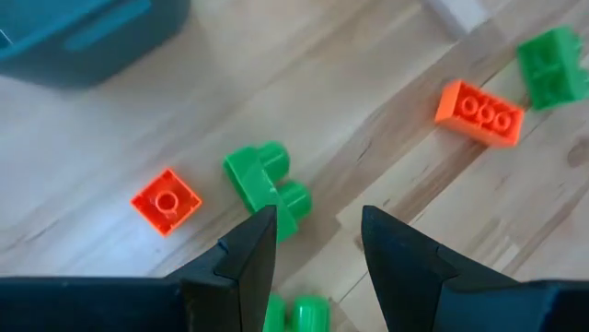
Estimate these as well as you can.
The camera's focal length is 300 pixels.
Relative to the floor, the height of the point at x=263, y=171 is 25 mm.
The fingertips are 110 mm off the floor.
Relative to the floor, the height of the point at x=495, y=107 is 15 mm.
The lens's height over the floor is 217 mm.
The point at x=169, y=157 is 0 mm above the floor.
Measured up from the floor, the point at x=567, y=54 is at 30 mm.
